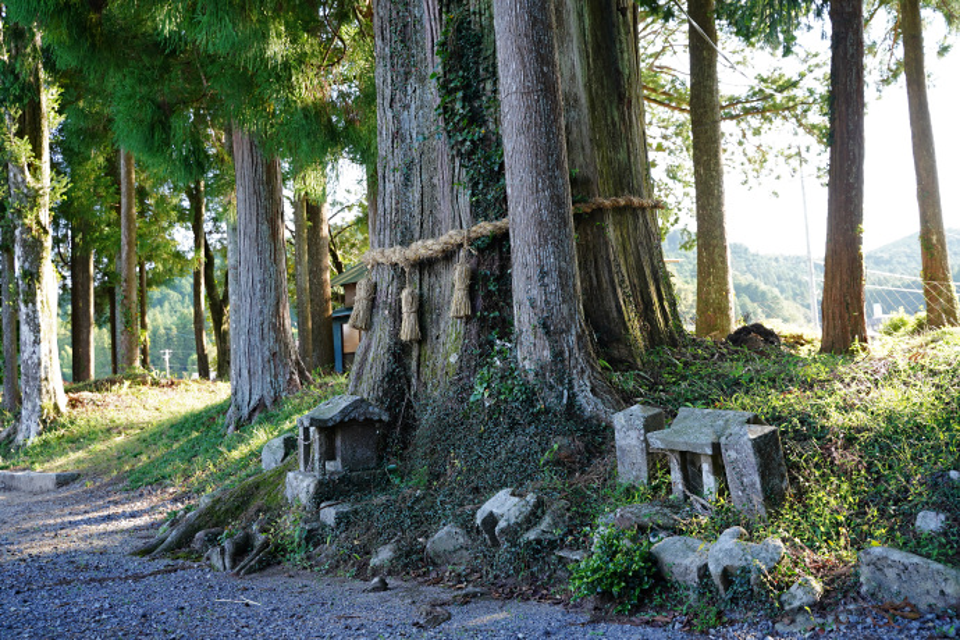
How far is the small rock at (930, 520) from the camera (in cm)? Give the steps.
Edges: (915, 521), (947, 521)
Actual size ≈ 14.7 cm
Size in pixels = 947 - 915 = 32 px
Focal length ≈ 650 px
Distance = focal length × actual size / size in pixels = 650 × 14.7 / 32 = 298.6 cm
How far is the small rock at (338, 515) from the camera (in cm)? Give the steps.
Edges: (319, 515), (354, 508)
Actual size ≈ 25.8 cm
Size in pixels = √((354 - 319)² + (515 - 508)²) = 36 px
Distance = focal length × actual size / size in pixels = 650 × 25.8 / 36 = 465.8 cm
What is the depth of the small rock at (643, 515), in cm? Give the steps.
Edges: (613, 517), (680, 518)
Actual size ≈ 35.3 cm
Size in pixels = √((680 - 613)² + (518 - 517)²) = 67 px
Distance = focal length × actual size / size in pixels = 650 × 35.3 / 67 = 342.5 cm
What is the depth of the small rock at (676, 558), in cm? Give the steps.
Edges: (650, 551), (708, 551)
Actual size ≈ 28.4 cm
Size in pixels = 708 - 650 = 58 px
Distance = focal length × actual size / size in pixels = 650 × 28.4 / 58 = 318.3 cm
